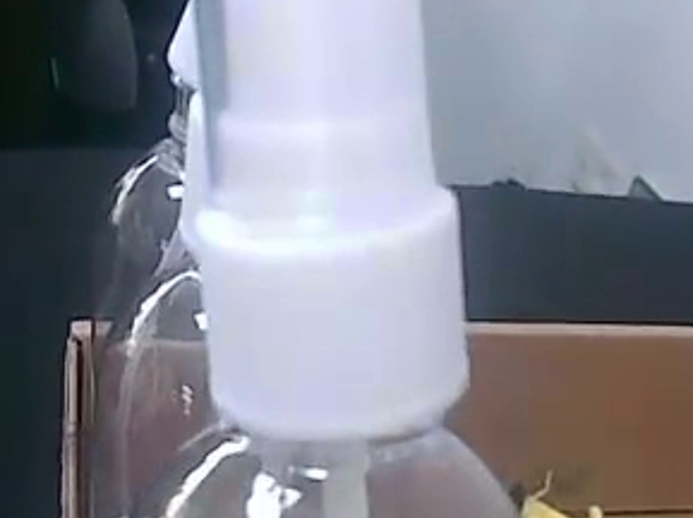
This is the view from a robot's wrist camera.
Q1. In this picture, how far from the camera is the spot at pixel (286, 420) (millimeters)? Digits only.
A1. 97

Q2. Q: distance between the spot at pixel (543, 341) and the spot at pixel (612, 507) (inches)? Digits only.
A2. 2.2

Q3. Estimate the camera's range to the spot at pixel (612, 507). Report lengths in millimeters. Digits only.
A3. 276

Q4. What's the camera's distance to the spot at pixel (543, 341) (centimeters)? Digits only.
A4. 24.8

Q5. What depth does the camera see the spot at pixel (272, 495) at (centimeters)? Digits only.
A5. 9.9

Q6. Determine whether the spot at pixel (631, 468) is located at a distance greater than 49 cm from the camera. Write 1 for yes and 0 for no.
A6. 0

